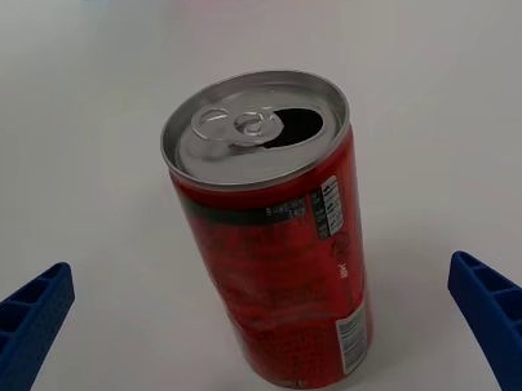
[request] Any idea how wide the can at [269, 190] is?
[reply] ~4.8 centimetres
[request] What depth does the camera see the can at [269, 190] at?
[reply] ~12.3 centimetres
